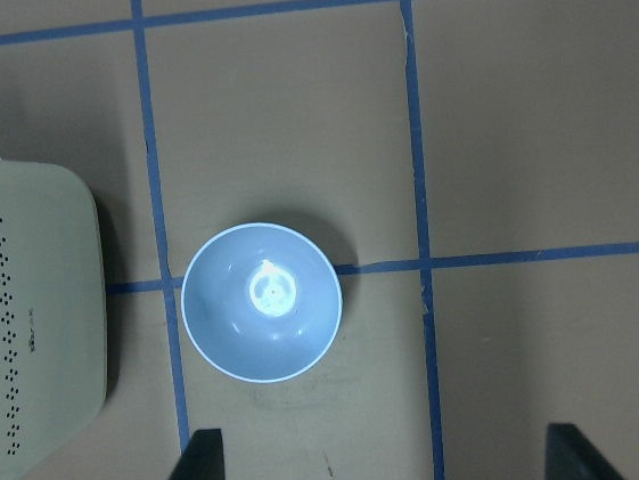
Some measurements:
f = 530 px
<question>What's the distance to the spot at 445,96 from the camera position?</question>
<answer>412 mm</answer>
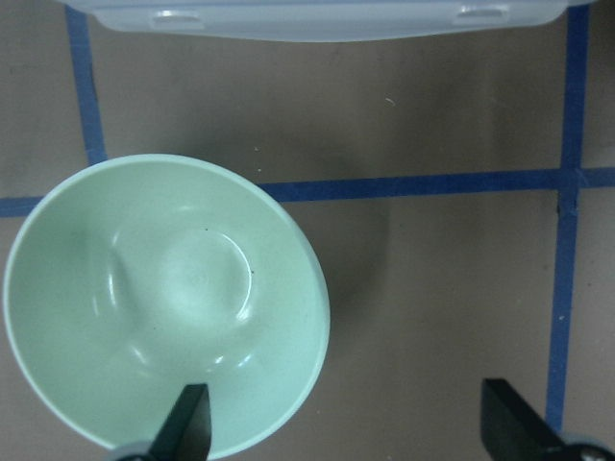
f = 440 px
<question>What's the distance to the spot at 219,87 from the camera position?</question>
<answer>215 mm</answer>
